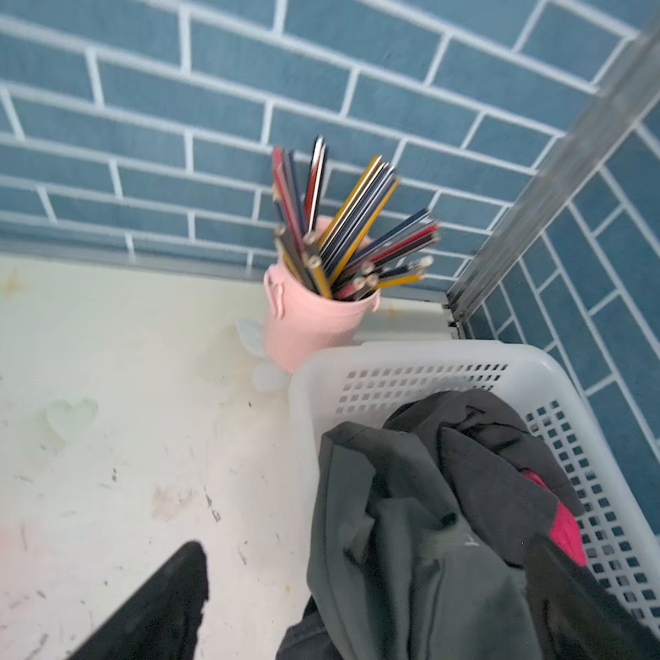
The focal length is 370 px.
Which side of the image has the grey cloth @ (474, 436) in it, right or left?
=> right
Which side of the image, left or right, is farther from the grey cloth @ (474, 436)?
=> left
